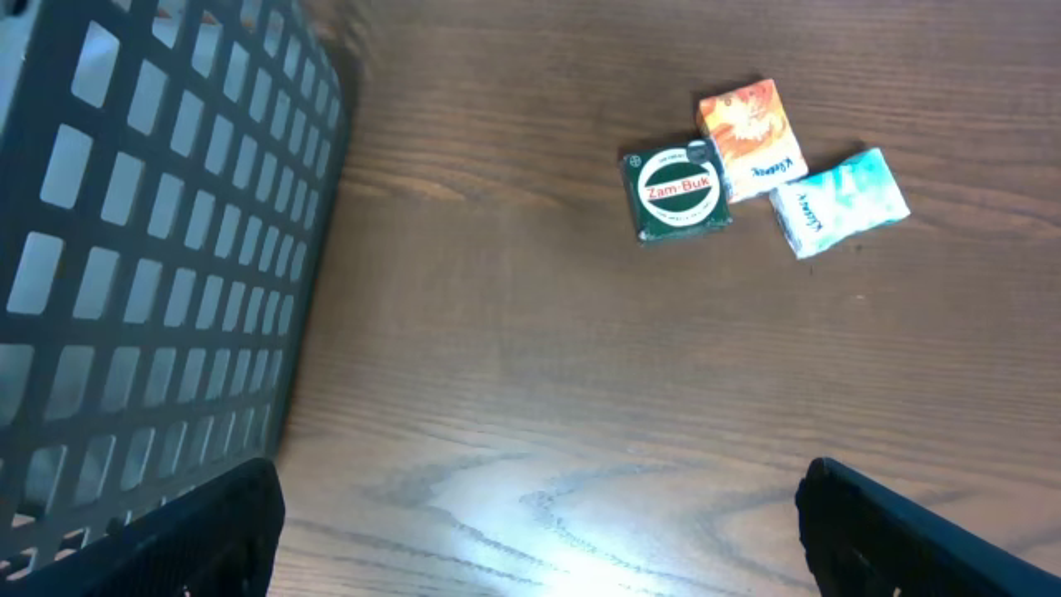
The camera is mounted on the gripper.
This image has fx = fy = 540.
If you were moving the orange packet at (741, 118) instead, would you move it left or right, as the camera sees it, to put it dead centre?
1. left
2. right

1.

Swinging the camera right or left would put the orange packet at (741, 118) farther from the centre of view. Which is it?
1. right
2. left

2.

